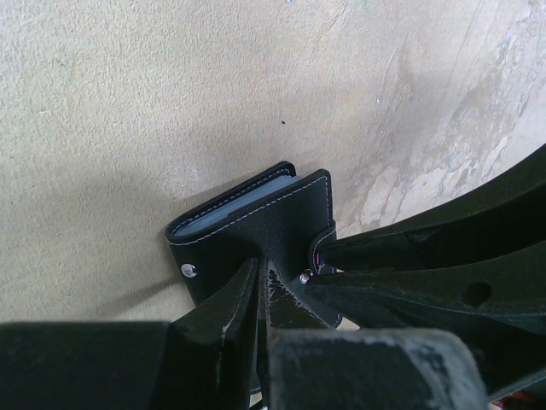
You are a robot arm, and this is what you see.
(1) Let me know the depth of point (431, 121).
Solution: 23.2 cm
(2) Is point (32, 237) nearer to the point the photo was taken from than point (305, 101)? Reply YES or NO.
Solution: YES
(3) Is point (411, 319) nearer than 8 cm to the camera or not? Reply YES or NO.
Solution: NO
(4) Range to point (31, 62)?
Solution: 9.4 cm
